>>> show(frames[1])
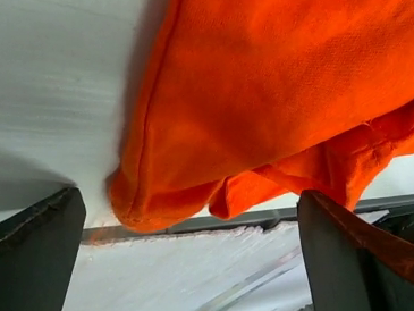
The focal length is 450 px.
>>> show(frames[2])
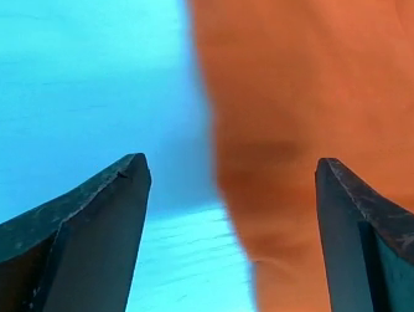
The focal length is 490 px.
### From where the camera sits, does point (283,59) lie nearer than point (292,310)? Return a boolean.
True

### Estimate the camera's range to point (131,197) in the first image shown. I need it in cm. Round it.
15

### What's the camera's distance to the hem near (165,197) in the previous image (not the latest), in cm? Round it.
16

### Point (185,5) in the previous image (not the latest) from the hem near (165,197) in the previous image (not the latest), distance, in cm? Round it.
8

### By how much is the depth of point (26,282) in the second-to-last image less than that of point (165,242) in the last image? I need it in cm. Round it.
7

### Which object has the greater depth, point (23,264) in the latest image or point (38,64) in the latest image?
point (38,64) in the latest image

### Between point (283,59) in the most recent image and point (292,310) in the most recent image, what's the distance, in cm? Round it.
10

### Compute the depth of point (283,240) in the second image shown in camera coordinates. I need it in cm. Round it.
18

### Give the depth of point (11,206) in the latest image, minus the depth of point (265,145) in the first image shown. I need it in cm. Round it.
3

